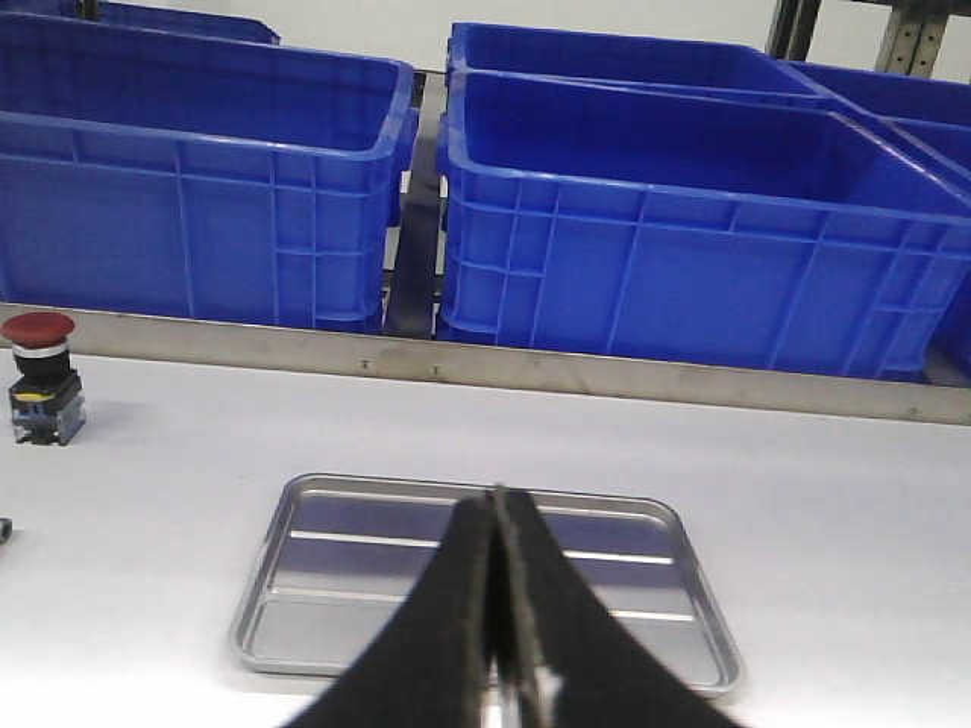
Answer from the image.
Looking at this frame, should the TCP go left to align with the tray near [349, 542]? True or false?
True.
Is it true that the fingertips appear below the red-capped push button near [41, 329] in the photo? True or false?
True.
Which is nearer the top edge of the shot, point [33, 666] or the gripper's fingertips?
The gripper's fingertips.
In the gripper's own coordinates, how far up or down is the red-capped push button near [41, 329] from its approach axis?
Down by 7.6 cm.
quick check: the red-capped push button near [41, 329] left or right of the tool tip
Left.
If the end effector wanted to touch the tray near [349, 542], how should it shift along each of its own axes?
Left by 7.7 cm, down by 17.3 cm, forward by 24.8 cm.
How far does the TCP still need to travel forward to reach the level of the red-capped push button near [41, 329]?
32.0 cm.
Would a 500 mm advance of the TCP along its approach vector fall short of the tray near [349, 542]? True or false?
False.
